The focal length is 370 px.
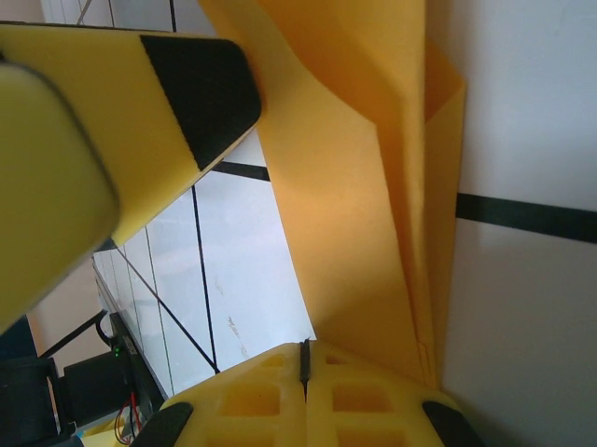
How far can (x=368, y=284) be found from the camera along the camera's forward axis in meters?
0.072

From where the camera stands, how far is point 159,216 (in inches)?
8.25

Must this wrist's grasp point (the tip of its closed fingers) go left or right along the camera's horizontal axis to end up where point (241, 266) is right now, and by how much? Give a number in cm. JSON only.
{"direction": "left", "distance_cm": 2.2}

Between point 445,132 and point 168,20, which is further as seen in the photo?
point 168,20

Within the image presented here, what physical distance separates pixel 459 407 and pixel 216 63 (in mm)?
79

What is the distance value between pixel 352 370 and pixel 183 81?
6.4 centimetres

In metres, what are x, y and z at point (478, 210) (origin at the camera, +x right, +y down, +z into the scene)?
(0.028, -0.003, 0.056)

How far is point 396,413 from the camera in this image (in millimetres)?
60

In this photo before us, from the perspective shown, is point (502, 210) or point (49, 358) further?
point (49, 358)

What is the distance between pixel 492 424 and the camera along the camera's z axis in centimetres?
6.2

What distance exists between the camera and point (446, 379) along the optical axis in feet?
0.221

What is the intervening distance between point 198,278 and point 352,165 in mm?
126

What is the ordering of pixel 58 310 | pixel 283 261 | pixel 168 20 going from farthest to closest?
pixel 58 310 > pixel 168 20 > pixel 283 261

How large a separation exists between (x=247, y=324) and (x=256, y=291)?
1.9 centimetres

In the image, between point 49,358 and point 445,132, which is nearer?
point 445,132

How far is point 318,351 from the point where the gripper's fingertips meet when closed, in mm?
13

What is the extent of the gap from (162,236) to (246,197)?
0.377ft

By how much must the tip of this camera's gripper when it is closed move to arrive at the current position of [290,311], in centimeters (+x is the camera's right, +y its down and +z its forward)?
(-0.4, -0.9, 1.7)

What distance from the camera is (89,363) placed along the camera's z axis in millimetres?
382

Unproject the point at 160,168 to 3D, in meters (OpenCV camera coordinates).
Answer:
(-0.024, -0.010, 0.063)

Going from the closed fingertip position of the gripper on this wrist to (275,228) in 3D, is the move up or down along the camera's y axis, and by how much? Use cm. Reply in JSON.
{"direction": "up", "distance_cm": 3.4}

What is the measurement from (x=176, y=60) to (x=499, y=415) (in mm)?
82

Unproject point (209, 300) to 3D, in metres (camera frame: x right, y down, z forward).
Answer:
(-0.040, 0.033, 0.167)

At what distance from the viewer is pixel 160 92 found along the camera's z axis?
6.2 cm

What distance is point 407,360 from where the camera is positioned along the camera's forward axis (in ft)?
0.232

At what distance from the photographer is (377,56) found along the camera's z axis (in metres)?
0.058

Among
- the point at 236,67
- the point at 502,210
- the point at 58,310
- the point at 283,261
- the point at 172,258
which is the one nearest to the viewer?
the point at 502,210
